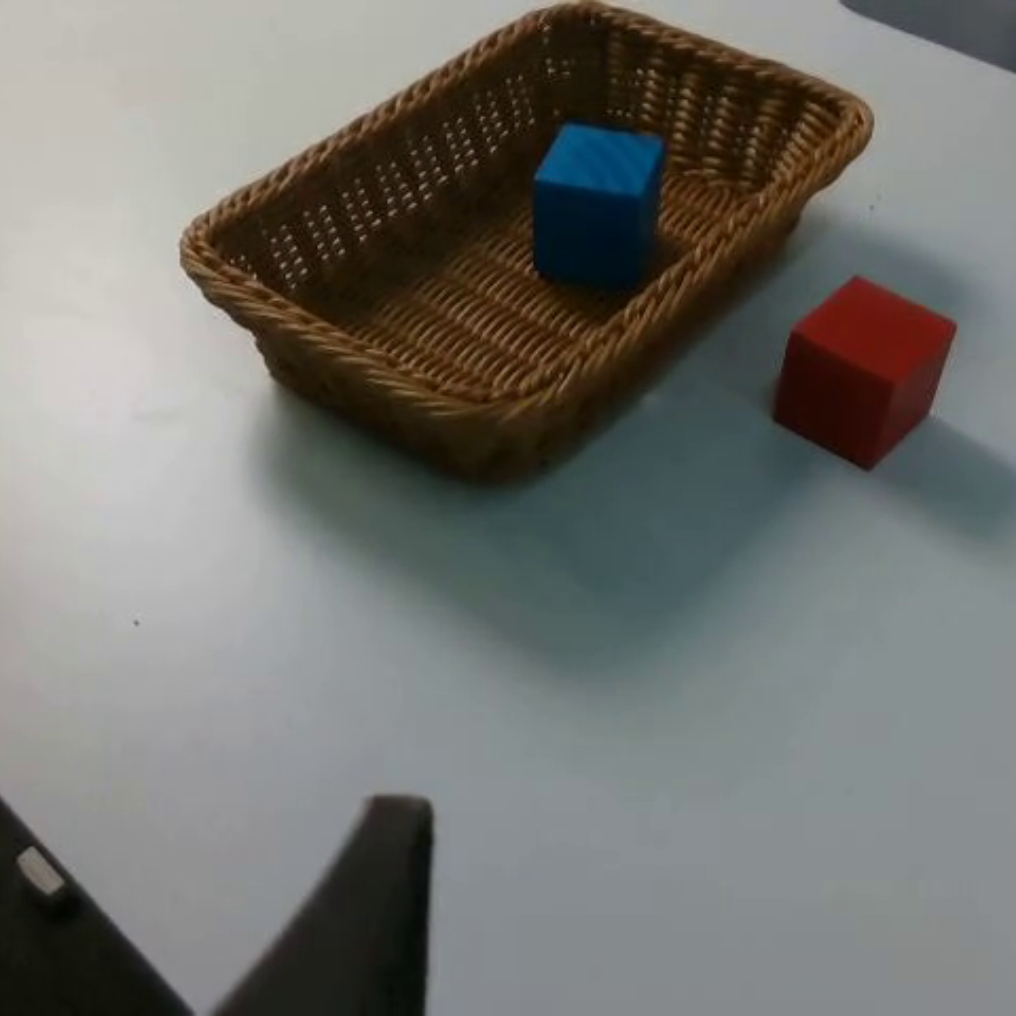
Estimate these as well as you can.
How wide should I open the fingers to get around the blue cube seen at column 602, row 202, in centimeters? 5.9cm
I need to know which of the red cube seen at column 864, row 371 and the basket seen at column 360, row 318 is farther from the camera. the basket
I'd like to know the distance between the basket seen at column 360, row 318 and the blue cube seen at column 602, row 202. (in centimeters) 12.2cm
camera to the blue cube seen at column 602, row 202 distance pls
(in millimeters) 578mm
